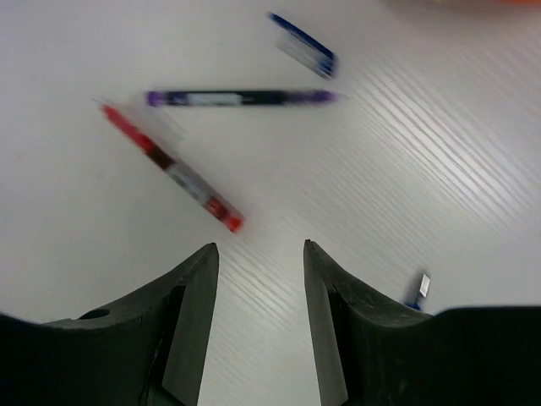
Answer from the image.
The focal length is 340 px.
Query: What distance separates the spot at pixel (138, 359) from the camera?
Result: 0.06 m.
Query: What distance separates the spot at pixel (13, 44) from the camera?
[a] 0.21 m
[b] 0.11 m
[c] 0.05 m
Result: [a] 0.21 m
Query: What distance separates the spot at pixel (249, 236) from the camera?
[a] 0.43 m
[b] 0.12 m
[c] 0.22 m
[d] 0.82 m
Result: [c] 0.22 m
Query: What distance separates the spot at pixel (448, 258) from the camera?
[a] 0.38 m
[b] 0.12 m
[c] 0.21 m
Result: [c] 0.21 m
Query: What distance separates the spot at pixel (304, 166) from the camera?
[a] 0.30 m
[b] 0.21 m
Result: [b] 0.21 m
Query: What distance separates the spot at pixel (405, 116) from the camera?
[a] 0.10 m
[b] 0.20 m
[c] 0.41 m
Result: [b] 0.20 m
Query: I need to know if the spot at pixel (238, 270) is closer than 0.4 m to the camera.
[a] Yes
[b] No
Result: [a] Yes
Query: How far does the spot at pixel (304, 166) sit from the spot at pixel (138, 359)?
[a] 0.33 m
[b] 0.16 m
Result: [b] 0.16 m
